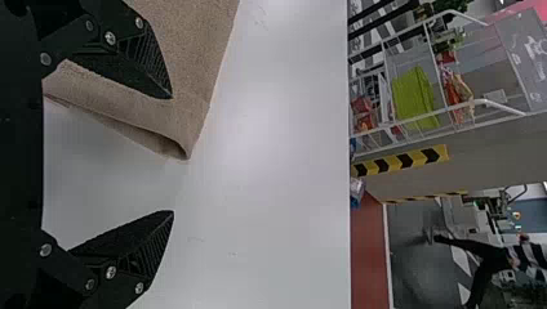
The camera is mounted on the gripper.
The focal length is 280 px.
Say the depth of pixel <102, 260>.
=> 0.4 ft
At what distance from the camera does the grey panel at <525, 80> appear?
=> 4.9 ft
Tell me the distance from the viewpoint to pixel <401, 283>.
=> 10.0 ft
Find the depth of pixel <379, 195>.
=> 9.3 ft
